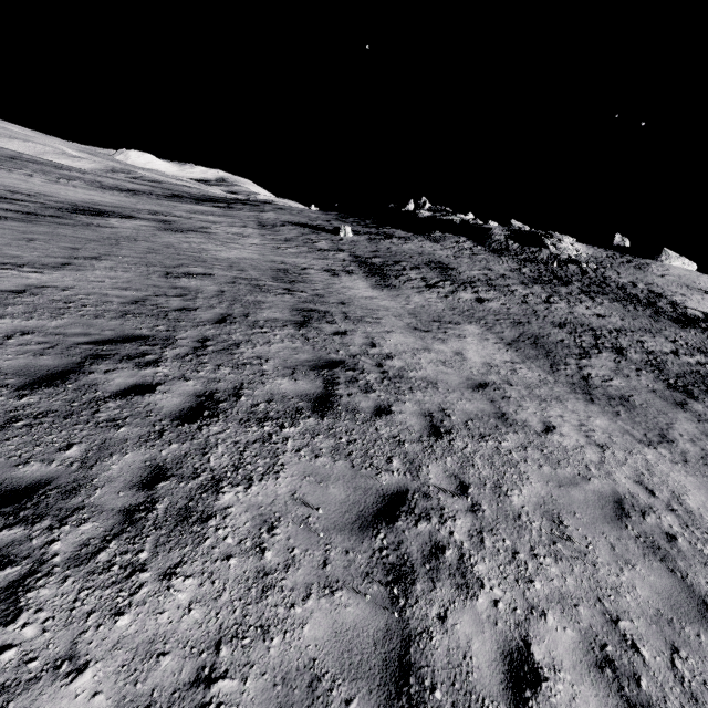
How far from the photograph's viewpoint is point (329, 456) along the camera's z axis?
16.9ft

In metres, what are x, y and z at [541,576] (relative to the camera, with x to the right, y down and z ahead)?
(2.20, 2.62, 4.16)

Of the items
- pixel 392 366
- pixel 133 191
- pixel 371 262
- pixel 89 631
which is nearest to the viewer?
pixel 89 631

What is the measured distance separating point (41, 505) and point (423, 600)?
3.83 m

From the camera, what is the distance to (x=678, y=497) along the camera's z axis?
6695 millimetres

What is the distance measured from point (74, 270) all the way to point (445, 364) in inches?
419

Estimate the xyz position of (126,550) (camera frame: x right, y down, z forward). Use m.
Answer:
(-2.06, 1.78, 3.21)

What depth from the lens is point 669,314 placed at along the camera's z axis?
2605 centimetres

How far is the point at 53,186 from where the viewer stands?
81.1 feet

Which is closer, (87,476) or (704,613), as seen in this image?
(87,476)

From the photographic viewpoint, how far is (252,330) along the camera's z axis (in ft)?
28.8

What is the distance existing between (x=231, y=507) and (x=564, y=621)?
375cm

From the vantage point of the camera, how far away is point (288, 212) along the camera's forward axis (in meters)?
47.5

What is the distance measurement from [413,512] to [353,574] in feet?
4.11

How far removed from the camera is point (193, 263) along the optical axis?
13562 millimetres

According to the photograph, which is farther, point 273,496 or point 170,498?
point 273,496

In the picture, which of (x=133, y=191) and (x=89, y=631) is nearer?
(x=89, y=631)

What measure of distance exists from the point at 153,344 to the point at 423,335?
28.1 feet

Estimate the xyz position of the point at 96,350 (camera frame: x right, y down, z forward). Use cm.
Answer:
(-454, -7, 625)

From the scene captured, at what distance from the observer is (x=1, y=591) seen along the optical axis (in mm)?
2697

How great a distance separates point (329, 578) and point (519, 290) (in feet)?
82.9

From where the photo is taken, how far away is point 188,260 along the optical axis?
13.9 meters

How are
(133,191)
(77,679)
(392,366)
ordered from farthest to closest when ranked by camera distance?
(133,191) → (392,366) → (77,679)
